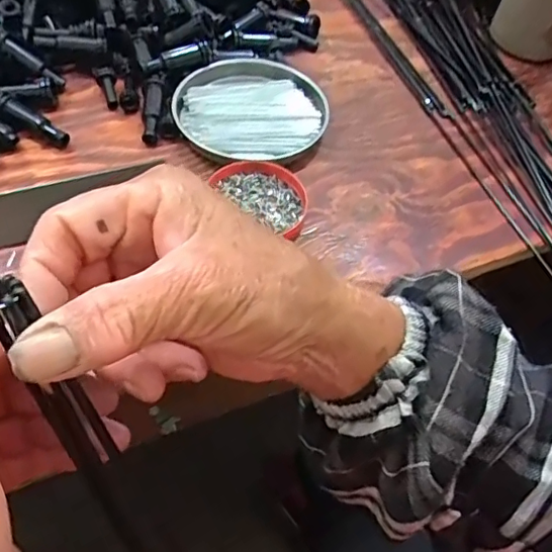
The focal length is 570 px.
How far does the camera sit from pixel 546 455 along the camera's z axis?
9.90 inches

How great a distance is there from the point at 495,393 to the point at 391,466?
0.052 metres

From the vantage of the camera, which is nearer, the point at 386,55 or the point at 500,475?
the point at 500,475

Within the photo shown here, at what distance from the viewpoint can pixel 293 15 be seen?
0.620 meters

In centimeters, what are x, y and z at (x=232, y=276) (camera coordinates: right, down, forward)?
(-1.4, 0.0, 18.8)

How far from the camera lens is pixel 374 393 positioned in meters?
0.235

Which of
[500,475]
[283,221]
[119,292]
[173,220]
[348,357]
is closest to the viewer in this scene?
[119,292]

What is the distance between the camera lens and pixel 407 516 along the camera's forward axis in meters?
0.233

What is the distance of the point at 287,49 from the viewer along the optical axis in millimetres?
582

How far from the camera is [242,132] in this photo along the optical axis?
1.640ft

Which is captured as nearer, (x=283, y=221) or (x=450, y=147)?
(x=283, y=221)

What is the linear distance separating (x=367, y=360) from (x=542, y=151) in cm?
39.4

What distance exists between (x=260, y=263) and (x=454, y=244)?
11.94 inches

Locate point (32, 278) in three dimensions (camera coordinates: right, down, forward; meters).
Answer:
(-0.081, 0.001, 0.190)

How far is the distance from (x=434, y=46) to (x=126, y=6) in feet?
1.050

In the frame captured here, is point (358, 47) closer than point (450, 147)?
No

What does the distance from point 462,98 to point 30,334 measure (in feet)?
1.698

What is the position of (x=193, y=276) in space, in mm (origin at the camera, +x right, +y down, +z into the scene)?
(-26, 0, 182)

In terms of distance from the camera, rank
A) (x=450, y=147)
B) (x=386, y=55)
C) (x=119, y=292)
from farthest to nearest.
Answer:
(x=386, y=55) → (x=450, y=147) → (x=119, y=292)

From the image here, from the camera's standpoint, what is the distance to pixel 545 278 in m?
0.451

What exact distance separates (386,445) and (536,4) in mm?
554

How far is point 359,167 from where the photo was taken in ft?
1.668

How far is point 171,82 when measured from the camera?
0.523 metres
